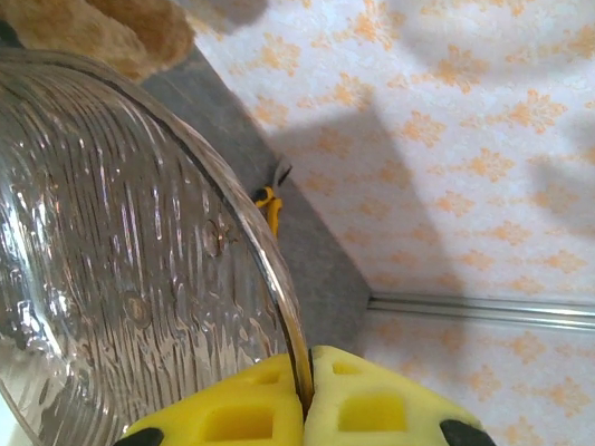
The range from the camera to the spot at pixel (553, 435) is 64.1 centimetres.
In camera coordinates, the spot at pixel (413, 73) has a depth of 46.2 centimetres.
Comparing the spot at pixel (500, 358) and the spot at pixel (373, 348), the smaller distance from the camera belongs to the spot at pixel (500, 358).
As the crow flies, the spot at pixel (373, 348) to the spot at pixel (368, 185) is 38.4 centimetres.
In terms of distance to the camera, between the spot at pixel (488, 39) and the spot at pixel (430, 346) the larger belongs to the spot at pixel (430, 346).
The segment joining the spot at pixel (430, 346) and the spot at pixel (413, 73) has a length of 54.0 centimetres.
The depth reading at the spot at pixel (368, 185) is 64.0 centimetres.
